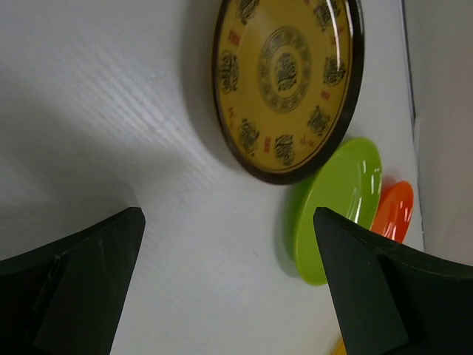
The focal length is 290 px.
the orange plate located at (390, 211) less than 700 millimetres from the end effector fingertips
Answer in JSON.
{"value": true}
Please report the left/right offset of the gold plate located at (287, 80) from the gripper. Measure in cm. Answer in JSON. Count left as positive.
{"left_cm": -4.0}
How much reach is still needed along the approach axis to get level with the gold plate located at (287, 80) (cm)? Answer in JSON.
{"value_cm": 9.5}
